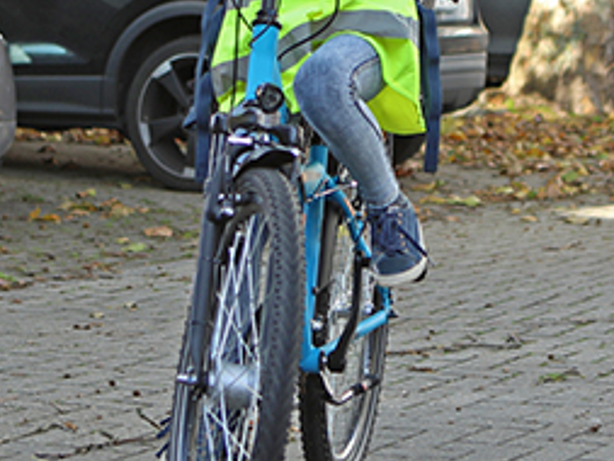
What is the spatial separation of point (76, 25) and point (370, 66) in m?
6.84

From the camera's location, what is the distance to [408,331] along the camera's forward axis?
7.40m

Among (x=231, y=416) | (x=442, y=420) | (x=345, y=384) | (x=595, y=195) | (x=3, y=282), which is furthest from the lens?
(x=595, y=195)

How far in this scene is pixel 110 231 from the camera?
33.0ft

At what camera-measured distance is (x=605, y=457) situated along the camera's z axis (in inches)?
212

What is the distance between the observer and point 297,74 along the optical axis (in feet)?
14.6

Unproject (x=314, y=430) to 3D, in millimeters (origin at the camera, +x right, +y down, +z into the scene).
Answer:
(18, 445, 4865)

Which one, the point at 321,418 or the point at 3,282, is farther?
the point at 3,282

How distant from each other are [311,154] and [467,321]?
3.11 meters

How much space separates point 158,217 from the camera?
34.4 feet

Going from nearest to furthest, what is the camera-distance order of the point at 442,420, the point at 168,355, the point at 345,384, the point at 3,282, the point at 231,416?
the point at 231,416, the point at 345,384, the point at 442,420, the point at 168,355, the point at 3,282

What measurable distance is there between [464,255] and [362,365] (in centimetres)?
436

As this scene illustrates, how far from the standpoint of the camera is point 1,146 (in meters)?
9.82

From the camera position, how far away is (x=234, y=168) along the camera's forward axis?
439cm

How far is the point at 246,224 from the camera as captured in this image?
168 inches

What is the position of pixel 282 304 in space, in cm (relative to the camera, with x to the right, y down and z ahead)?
(-4, 14, 410)

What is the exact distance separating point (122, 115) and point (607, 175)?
3002 mm

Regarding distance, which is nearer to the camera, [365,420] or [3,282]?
[365,420]

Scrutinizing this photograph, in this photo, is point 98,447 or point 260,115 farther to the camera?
point 98,447

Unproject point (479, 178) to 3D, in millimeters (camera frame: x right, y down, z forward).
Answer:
(982, -296, 12344)

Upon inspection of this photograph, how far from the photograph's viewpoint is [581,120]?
1512 cm

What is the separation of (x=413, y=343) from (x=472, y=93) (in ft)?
15.0

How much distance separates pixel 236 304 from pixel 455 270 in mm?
4738
